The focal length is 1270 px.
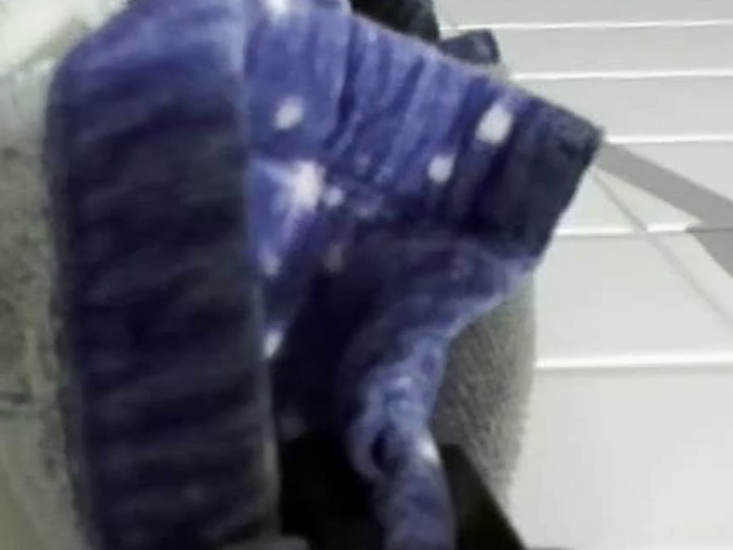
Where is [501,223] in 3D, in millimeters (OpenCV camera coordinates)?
(16, -6, 161)

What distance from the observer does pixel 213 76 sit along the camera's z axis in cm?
13.4

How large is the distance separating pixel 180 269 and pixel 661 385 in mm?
187

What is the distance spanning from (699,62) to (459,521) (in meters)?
0.425

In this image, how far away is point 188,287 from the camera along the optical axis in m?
0.135

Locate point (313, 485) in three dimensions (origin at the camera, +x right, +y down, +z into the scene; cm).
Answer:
(-0.6, 2.5, 15.2)

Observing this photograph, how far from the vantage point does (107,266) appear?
0.134 meters

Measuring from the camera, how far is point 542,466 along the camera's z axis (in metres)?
0.264

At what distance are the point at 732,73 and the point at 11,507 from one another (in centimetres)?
37.8

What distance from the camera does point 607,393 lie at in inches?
11.57

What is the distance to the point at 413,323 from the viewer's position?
0.153m

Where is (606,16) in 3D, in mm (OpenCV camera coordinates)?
(104, -114, 607)

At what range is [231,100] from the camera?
0.443 ft

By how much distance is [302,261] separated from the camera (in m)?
0.153

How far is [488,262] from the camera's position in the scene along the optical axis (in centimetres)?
15.9

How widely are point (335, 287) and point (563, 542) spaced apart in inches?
4.18

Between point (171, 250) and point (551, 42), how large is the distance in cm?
44.7
